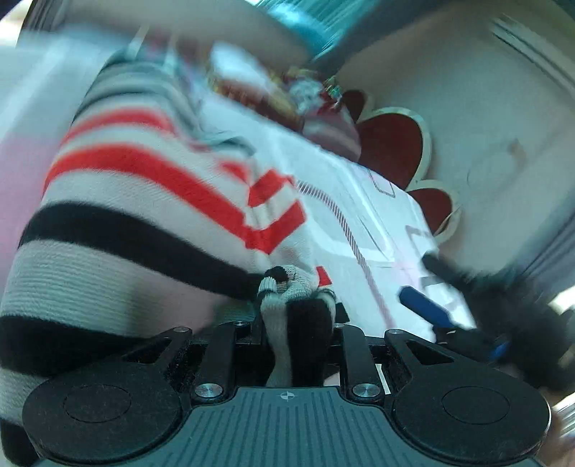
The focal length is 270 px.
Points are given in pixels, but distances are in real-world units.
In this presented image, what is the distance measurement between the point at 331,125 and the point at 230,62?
64.9 centimetres

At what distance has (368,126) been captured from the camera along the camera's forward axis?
1748mm

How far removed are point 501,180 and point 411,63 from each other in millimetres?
1144

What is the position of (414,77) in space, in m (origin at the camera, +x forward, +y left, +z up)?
(1.537, -0.959, 1.303)

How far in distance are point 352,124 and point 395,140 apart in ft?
1.148

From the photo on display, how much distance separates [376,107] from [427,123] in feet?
1.424

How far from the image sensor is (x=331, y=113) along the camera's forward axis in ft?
4.492

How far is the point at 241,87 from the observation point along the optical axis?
3.214 feet

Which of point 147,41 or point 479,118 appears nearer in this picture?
point 147,41

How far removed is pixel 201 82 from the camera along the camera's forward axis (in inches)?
40.80

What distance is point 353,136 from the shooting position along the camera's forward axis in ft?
4.906

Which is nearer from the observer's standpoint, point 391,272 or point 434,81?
point 391,272

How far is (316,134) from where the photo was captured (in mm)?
1358

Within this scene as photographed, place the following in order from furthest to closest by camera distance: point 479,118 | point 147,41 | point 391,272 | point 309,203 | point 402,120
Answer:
1. point 402,120
2. point 479,118
3. point 147,41
4. point 391,272
5. point 309,203

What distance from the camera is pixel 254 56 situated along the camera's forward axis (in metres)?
1.462

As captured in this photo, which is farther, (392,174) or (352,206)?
(392,174)

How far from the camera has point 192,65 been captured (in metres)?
1.087

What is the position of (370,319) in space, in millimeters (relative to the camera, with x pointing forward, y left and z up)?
(268, -89, -73)

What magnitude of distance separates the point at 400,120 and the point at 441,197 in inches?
24.40

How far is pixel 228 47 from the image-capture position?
1.324m

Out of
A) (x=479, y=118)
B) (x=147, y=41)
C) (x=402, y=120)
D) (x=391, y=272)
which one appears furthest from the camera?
(x=402, y=120)

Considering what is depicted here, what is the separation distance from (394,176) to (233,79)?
1.168m

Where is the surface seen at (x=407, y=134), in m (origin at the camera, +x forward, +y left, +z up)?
(1.549, -0.808, 0.782)
